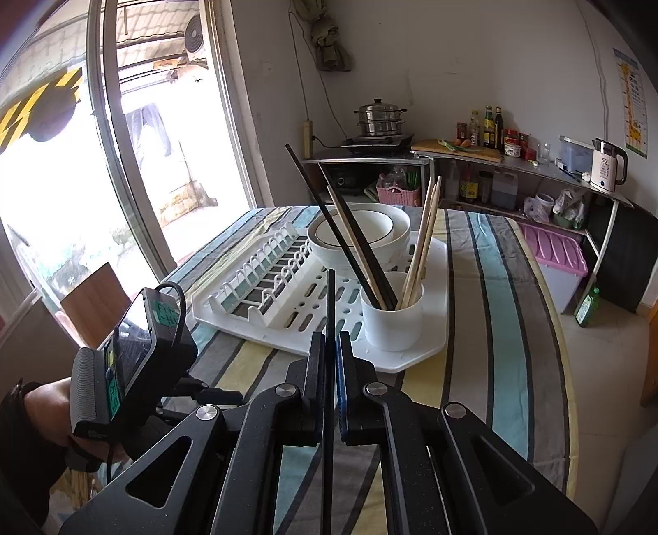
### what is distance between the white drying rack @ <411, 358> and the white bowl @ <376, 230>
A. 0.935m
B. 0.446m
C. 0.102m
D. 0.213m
D

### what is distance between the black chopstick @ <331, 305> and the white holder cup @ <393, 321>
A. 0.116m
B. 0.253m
A

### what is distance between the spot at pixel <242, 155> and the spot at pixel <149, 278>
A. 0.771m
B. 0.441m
A

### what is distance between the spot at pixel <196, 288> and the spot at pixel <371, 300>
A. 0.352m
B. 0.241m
A

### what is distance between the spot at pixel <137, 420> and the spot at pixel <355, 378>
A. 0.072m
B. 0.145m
B

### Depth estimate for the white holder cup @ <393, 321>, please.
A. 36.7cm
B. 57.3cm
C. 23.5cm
C

